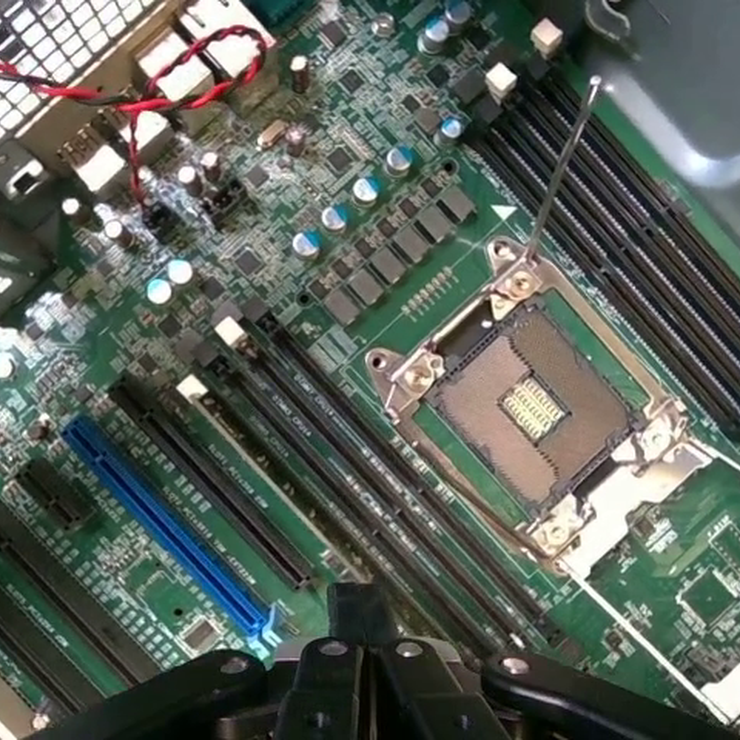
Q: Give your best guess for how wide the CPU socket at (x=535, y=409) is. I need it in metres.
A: 0.087 m
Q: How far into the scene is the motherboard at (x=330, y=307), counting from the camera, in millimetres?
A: 198 mm
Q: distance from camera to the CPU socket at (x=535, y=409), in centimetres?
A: 20.7 cm
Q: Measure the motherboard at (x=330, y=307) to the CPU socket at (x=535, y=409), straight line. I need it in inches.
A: 3.1 in
